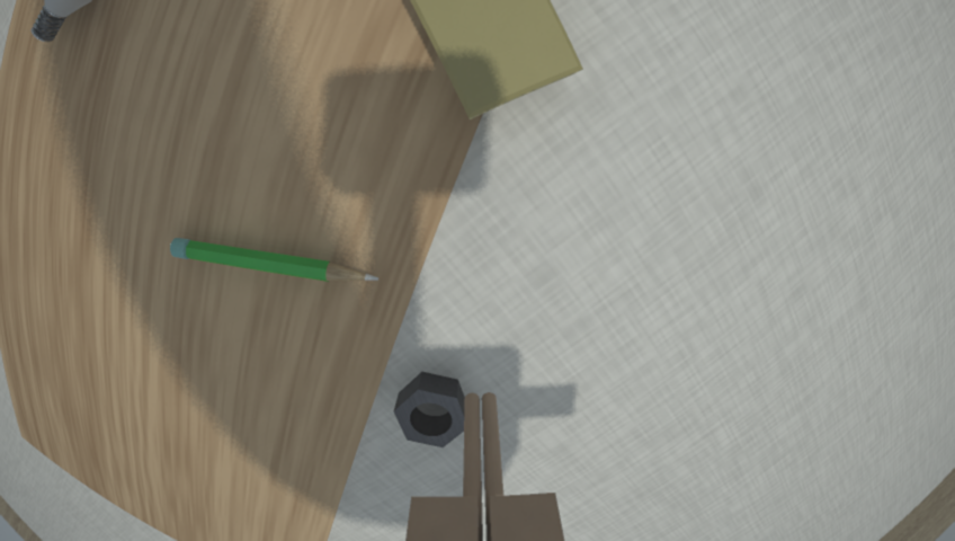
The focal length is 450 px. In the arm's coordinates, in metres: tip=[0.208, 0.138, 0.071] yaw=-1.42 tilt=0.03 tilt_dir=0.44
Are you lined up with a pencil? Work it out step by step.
Pencil: pixel (265, 262)
Going straight down, the gripper lands at: (480, 355)
Offset right in the picture ≈ -0.076 m
Offset up in the picture ≈ 0.043 m
Picture right, in the arm's axes = (cos(yaw), sin(yaw)) = (cos(-1.42), sin(-1.42)) = (0.150, -0.989)
Picture up, in the arm's axes = (-sin(yaw), cos(yaw)) = (0.989, 0.150)
Move = offset right × picture right + offset up × picture up = -0.076 × (0.150, -0.989) + 0.043 × (0.989, 0.150) = (0.031, 0.082) m
New position = tip + move = (0.208, 0.138) + (0.031, 0.082) = (0.239, 0.220) m
Length of the move = √(0.031² + 0.082²) = 0.088 m
Lined up (within 0.02 m)? 0.088 ≥ 0.02, so no
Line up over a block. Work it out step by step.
Block: pixel (498, 47)
Going straight down, the gripper lands at: (480, 355)
Offset right in the picture ≈ 0.008 m
Offset up in the picture ≈ 0.107 m
Picture right, in the arm's axes = (cos(yaw), sin(yaw)) = (cos(-1.42), sin(-1.42)) = (0.150, -0.989)
Picture up, in the arm's axes = (-sin(yaw), cos(yaw)) = (0.989, 0.150)
Move = offset right × picture right + offset up × picture up = 0.008 × (0.150, -0.989) + 0.107 × (0.989, 0.150) = (0.107, 0.008) m
New position = tip + move = (0.208, 0.138) + (0.107, 0.008) = (0.315, 0.146) m
Length of the move = √(0.107² + 0.008²) = 0.107 m
Lined up before moving (within 0.02 m)? 0.107 ≥ 0.02, so no
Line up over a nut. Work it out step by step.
Nut: pixel (425, 423)
Going straight down, the gripper lands at: (480, 355)
Offset right in the picture ≈ -0.023 m
Offset up in the picture ≈ -0.029 m
Picture right, in the arm's axes = (cos(yaw), sin(yaw)) = (cos(-1.42), sin(-1.42)) = (0.150, -0.989)
Picture up, in the arm's axes = (-sin(yaw), cos(yaw)) = (0.989, 0.150)
Move = offset right × picture right + offset up × picture up = -0.023 × (0.150, -0.989) + (-0.029) × (0.989, 0.150) = (-0.032, 0.018) m
New position = tip + move = (0.208, 0.138) + (-0.032, 0.018) = (0.176, 0.156) m
Length of the move = √((-0.032)² + 0.018²) = 0.037 m
Lined up before moving (within 0.02 m)? 0.037 ≥ 0.02, so no
